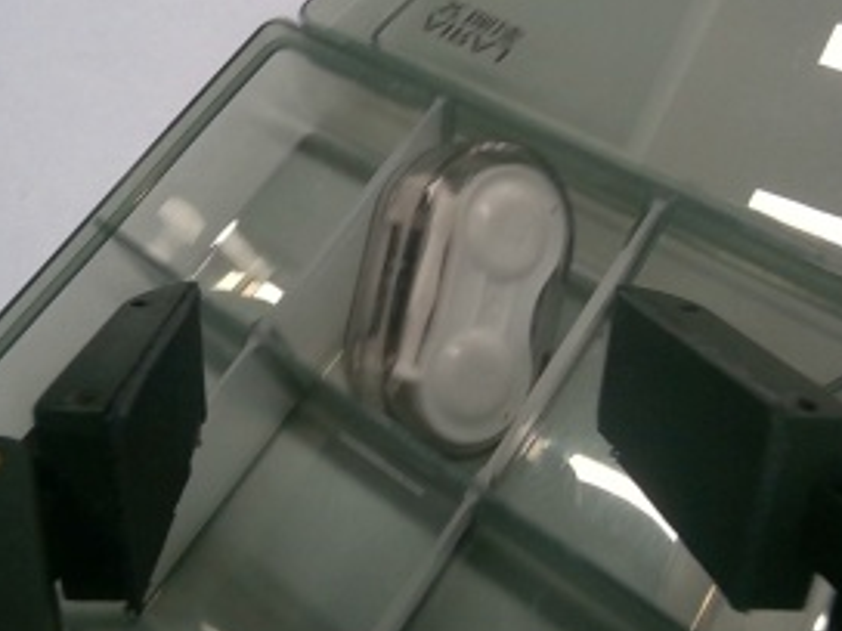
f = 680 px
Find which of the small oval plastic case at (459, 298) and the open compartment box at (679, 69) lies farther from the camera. The open compartment box.
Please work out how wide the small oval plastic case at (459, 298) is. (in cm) 4.2 cm.
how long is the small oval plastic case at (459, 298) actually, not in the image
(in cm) 6.0 cm.
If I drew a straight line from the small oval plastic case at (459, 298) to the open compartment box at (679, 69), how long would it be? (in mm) 104 mm.
